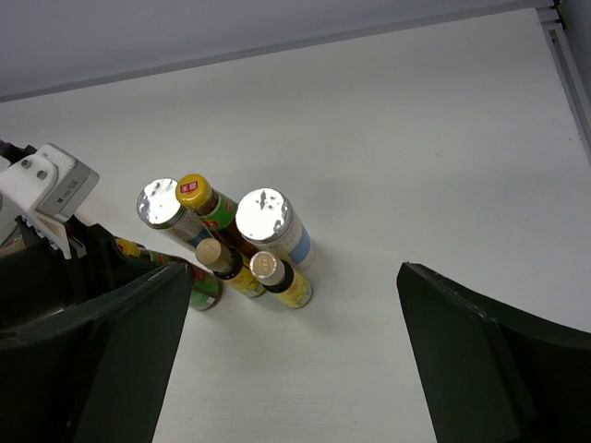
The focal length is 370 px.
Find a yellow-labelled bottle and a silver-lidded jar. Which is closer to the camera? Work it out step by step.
Yellow-labelled bottle: pixel (280, 279), depth ≈ 34.9 cm
Silver-lidded jar: pixel (161, 211), depth ≈ 38.7 cm
Comparison: 34.9 < 38.7
Answer: yellow-labelled bottle
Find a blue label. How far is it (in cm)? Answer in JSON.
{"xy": [298, 254], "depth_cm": 41.7}
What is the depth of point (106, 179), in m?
0.614
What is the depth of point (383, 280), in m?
0.454
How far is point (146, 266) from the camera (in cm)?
32.9
